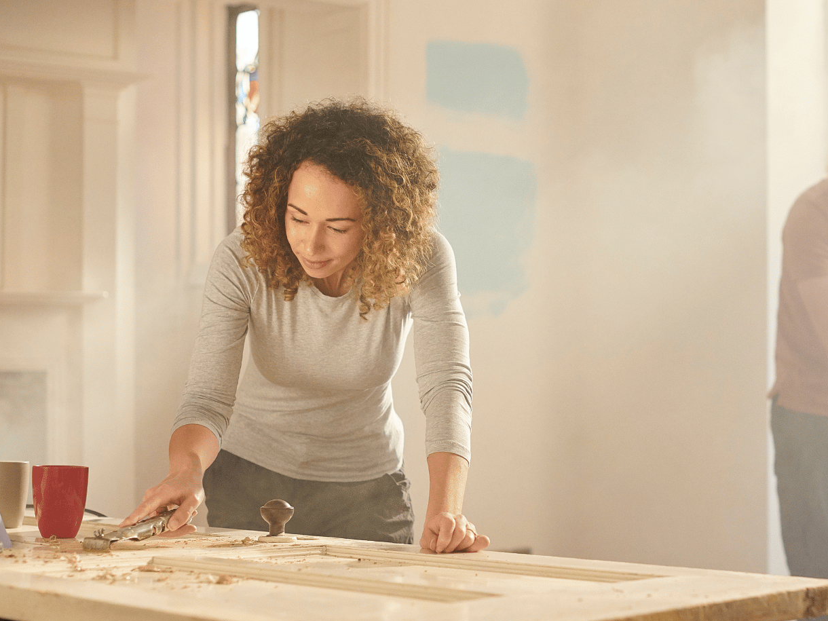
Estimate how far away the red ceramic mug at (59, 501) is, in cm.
145.0
